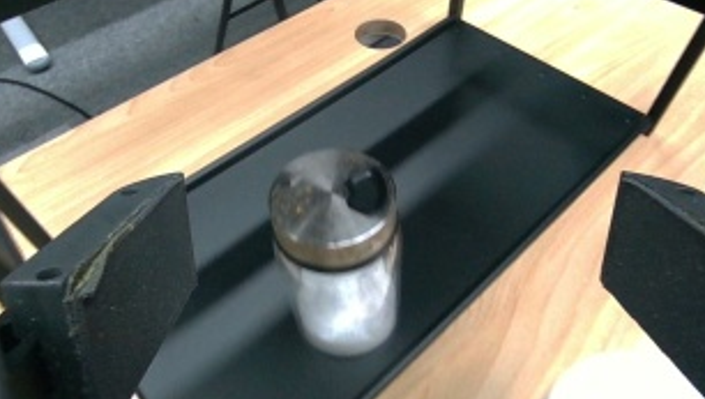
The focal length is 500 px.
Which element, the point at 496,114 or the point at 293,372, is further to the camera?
the point at 496,114

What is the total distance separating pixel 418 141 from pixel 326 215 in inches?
7.66

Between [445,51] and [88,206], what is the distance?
0.32 meters

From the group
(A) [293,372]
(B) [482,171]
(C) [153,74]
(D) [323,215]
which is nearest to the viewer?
(D) [323,215]

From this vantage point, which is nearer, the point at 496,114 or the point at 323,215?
the point at 323,215

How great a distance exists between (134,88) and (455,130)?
58.10 inches

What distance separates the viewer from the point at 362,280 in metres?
0.21

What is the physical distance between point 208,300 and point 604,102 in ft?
1.12

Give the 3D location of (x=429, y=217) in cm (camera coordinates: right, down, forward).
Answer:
(5.1, 1.2, 33.0)

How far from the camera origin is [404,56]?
449mm

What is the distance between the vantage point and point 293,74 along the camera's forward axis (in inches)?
17.69

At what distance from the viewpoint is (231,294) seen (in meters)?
0.30

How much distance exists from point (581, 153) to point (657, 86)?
5.05 inches

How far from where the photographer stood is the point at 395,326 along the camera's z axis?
0.28 metres

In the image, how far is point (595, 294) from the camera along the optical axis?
0.992ft

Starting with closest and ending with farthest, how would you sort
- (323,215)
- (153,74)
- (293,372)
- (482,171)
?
(323,215) → (293,372) → (482,171) → (153,74)

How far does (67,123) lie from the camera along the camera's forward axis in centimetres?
150.6

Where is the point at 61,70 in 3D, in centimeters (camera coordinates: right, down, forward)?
(-97.4, -43.2, 167.3)

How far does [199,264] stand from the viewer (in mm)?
314

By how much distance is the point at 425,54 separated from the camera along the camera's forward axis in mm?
452

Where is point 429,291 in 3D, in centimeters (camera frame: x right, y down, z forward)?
(4.6, 5.4, 29.6)

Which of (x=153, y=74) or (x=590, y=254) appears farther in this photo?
(x=153, y=74)

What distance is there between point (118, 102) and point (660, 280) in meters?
1.70
